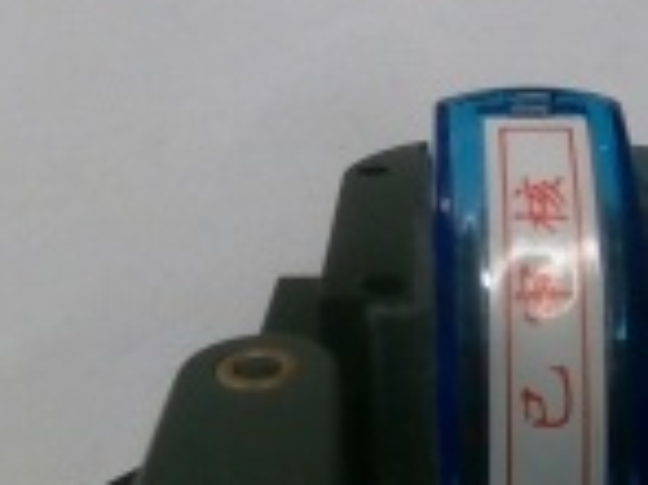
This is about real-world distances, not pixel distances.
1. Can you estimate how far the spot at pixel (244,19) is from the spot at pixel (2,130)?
I get 45mm.
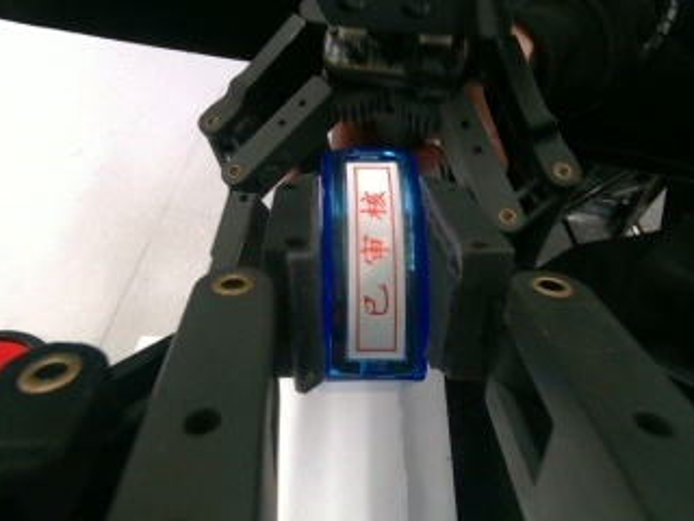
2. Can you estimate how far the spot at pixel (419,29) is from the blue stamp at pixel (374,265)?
I get 105mm.
